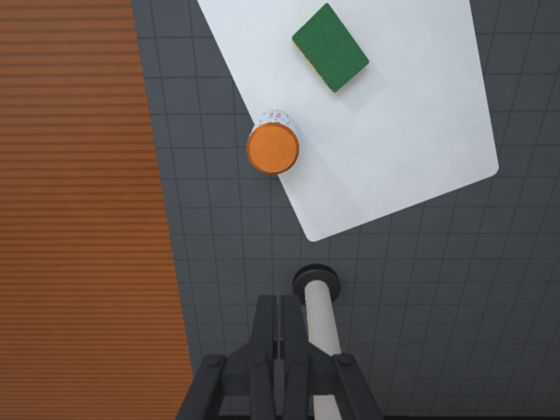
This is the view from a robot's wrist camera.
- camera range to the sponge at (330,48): 444 millimetres.
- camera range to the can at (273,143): 410 millimetres.
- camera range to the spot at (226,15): 460 millimetres.
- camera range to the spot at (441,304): 663 millimetres.
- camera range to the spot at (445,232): 596 millimetres.
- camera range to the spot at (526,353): 714 millimetres.
